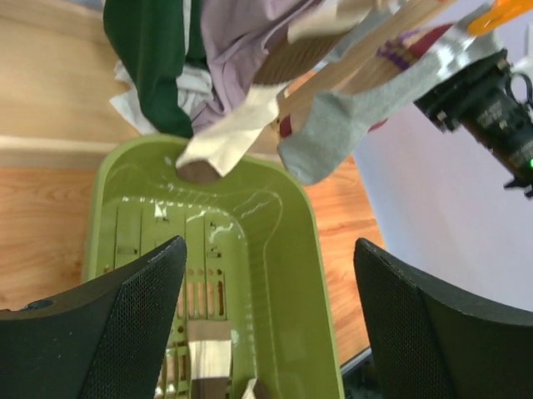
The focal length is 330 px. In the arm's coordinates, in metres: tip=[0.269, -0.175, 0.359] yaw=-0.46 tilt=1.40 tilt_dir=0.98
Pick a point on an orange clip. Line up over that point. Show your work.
Orange clip: pixel (478, 29)
Going straight down, the gripper lands at: (103, 323)
Error right in the picture ≈ 0.157 m
Error up in the picture ≈ 0.205 m
Picture right, in the arm's axes = (cos(yaw), sin(yaw)) = (cos(-0.46), sin(-0.46)) = (0.896, -0.444)
Picture up, in the arm's axes = (-sin(yaw), cos(yaw)) = (0.444, 0.896)
Move = error right * picture right + error up * picture up = 0.157 * (0.896, -0.444) + 0.205 * (0.444, 0.896) = (0.232, 0.114) m
Goal = tip + move = (0.269, -0.175) + (0.232, 0.114) = (0.501, -0.061) m
Distance to move = sqrt(0.232^2 + 0.114^2) = 0.258 m
Lined up before the move (within 0.02 m)? 0.258 >= 0.02, so no
